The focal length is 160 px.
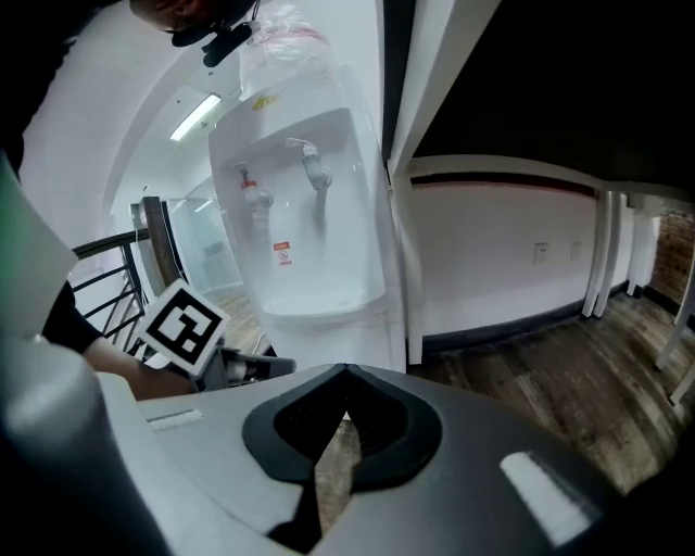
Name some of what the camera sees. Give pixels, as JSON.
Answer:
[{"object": "white water dispenser", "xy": [316, 218]}]

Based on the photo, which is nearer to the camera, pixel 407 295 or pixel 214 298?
pixel 407 295

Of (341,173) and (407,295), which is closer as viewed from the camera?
(341,173)

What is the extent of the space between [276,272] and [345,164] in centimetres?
22.9

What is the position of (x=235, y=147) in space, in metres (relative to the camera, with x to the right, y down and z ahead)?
(-0.193, -0.228, 0.200)

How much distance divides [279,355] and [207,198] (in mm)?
3937

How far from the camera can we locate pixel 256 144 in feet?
0.66

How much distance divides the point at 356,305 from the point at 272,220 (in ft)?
0.70

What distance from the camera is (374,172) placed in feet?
0.65

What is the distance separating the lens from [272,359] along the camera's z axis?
170 millimetres

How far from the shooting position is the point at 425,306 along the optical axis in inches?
22.16

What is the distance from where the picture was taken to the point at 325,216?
0.26 metres

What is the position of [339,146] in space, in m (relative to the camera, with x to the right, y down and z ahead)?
(-0.014, -0.209, 0.212)

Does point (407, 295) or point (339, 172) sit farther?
point (407, 295)

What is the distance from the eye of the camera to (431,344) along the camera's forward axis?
59.5cm

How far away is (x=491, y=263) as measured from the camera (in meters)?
0.47

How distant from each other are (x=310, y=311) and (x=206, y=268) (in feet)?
14.30

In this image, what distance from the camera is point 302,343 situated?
326mm
